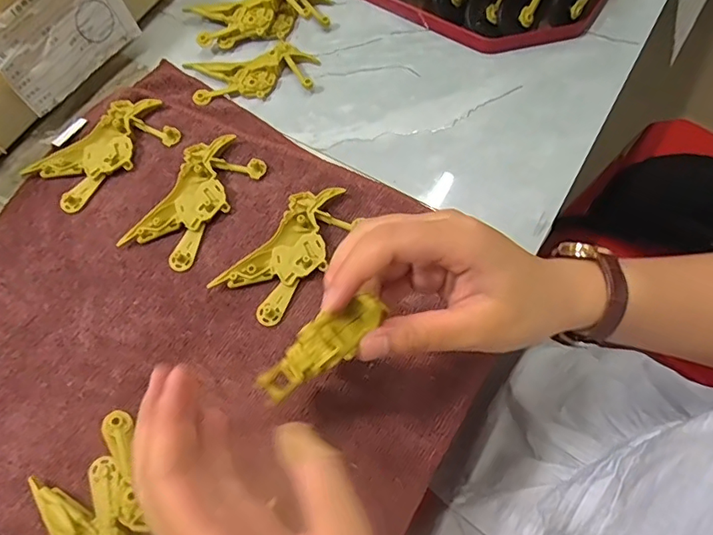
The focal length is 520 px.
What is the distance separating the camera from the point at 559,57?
0.414 metres

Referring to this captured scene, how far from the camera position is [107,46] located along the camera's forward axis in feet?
1.309

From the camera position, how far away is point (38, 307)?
13.45 inches

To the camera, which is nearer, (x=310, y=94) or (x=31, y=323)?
(x=31, y=323)

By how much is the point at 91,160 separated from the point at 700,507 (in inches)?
16.36

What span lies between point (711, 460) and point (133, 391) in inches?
12.31

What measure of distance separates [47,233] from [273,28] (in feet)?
0.762

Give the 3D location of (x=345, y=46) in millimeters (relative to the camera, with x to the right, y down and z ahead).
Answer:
(-9, -179, 425)

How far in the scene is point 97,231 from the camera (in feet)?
1.186

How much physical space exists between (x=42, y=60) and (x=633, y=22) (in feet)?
1.475

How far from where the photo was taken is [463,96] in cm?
40.2

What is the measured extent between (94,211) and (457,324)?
0.894 feet

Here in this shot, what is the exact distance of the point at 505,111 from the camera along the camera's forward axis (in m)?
0.397

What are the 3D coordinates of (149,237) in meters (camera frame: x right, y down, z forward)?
(-0.140, -0.020, 0.354)

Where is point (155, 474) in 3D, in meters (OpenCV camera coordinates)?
(-0.072, 0.074, 0.188)

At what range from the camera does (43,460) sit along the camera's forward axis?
12.02 inches

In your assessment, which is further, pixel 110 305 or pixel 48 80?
pixel 48 80

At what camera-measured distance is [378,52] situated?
422 mm

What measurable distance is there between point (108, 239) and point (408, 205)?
20.8cm

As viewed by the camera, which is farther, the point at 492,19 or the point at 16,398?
the point at 492,19

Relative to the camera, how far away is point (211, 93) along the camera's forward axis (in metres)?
0.403

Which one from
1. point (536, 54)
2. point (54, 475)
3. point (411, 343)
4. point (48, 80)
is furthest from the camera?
point (536, 54)

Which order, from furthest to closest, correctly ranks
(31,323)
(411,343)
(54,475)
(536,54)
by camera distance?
(536,54) > (31,323) > (54,475) > (411,343)
